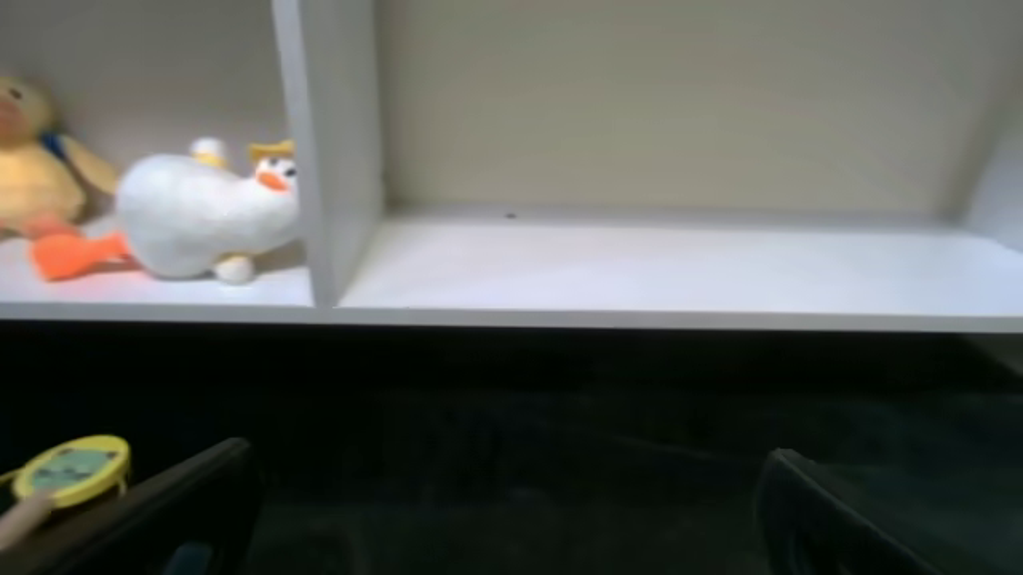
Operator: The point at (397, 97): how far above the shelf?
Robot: 9.1 centimetres
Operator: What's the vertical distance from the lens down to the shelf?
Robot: 15.9 centimetres
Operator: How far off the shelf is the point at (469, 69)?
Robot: 11.5 centimetres
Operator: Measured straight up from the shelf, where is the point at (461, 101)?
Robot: 8.9 centimetres
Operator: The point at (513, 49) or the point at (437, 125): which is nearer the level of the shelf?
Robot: the point at (437, 125)
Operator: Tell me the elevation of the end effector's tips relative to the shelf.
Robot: 8.5 centimetres
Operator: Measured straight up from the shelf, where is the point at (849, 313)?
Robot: 0.0 centimetres
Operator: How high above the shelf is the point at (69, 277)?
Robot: 0.0 centimetres
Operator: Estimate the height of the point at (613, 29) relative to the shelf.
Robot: 15.1 centimetres
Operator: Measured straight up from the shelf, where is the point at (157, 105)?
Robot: 8.4 centimetres
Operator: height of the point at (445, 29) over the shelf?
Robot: 14.5 centimetres
